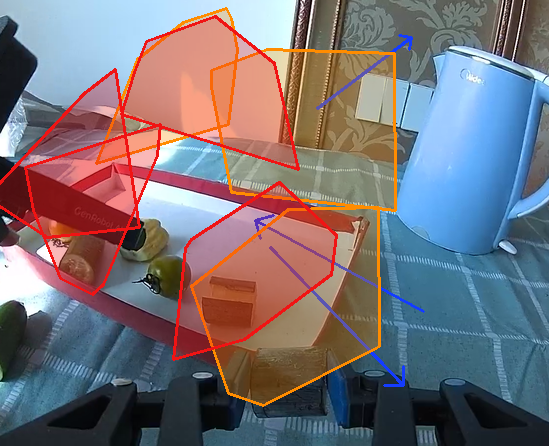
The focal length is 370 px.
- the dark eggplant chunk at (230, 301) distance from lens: 0.249 meters
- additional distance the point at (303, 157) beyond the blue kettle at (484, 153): 0.242 meters
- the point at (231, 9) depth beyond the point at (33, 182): 0.496 meters
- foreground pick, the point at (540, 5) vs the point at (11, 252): the point at (11, 252)
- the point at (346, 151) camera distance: 0.697 meters
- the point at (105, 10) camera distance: 0.680 meters
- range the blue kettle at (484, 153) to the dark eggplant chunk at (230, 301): 0.312 meters
